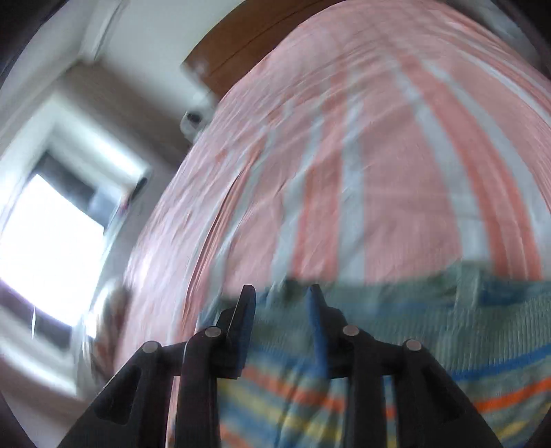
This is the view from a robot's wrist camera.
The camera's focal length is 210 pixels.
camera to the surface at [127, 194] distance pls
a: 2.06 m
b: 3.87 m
a
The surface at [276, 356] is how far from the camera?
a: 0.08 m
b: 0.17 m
b
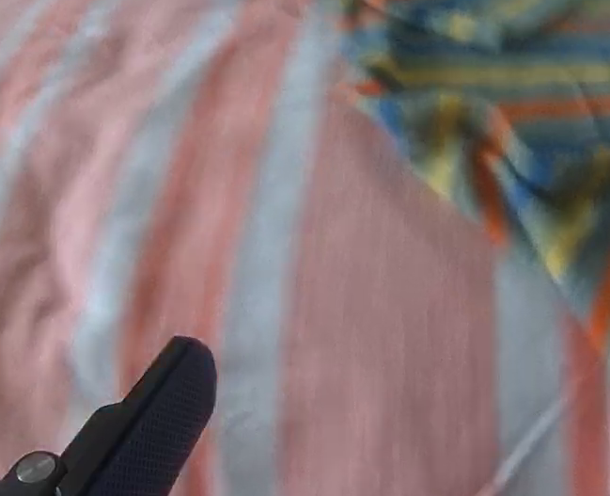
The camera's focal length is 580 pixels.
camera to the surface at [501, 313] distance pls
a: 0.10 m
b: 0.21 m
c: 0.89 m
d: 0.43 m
b
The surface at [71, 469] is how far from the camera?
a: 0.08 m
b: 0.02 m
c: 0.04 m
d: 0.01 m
a
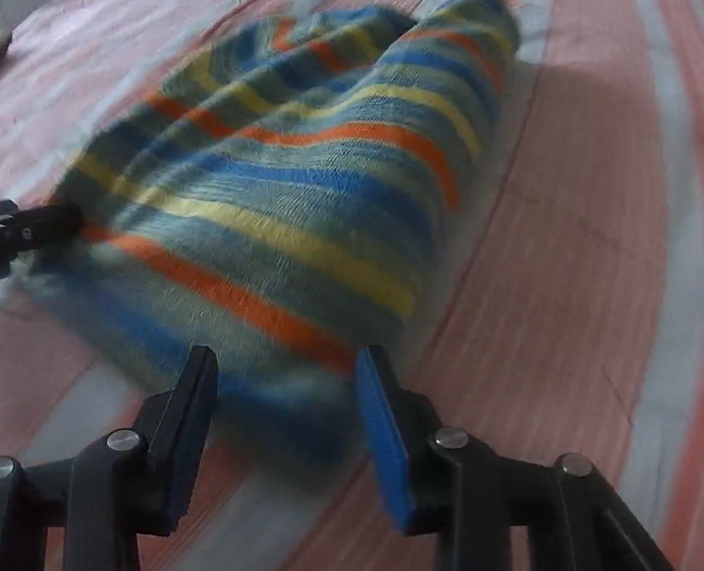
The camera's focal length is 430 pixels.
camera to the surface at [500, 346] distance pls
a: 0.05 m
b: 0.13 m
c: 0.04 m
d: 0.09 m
b
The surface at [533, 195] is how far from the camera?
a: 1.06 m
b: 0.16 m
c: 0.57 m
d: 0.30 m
b
